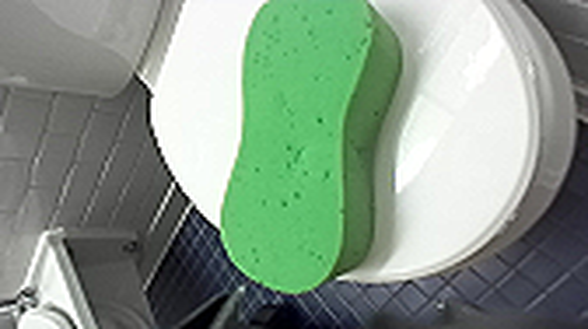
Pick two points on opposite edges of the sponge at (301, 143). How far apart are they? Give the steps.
Physical size ~ 10.5 cm
Edge pixels: (242, 135), (371, 153)
Size in the image = sqrt((371 - 242)**2 + (153 - 135)**2) = 130 px
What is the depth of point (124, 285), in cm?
99.3
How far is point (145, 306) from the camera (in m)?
0.976
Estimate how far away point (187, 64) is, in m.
0.415
